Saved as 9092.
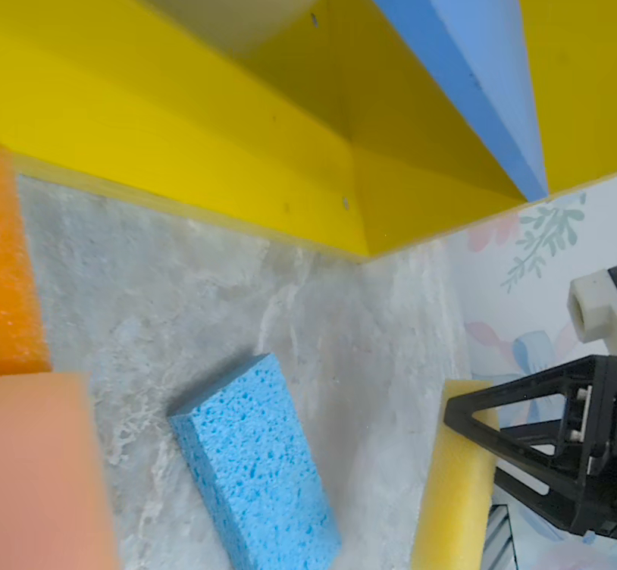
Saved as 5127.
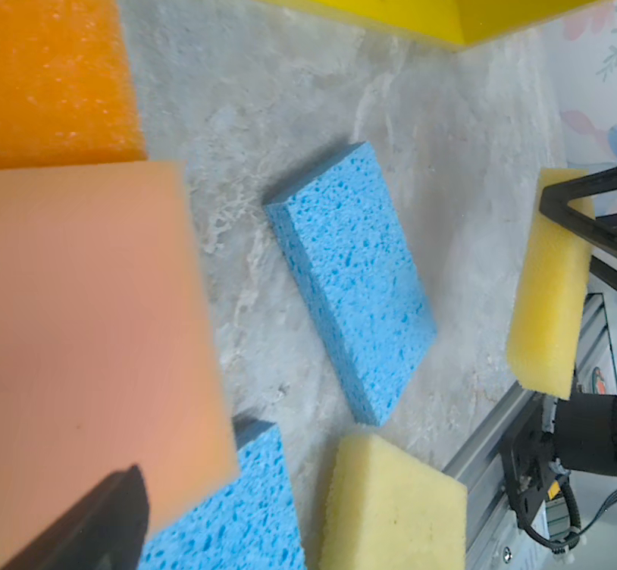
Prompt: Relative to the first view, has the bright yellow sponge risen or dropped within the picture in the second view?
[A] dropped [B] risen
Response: B

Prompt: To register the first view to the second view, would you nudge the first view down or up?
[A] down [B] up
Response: B

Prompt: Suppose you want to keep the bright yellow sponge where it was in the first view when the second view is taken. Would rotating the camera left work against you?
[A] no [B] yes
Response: B

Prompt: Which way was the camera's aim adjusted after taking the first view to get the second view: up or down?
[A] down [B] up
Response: A

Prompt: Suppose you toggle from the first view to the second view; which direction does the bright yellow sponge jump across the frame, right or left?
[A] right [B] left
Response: A

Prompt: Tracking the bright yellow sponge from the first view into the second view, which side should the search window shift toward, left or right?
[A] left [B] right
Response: B

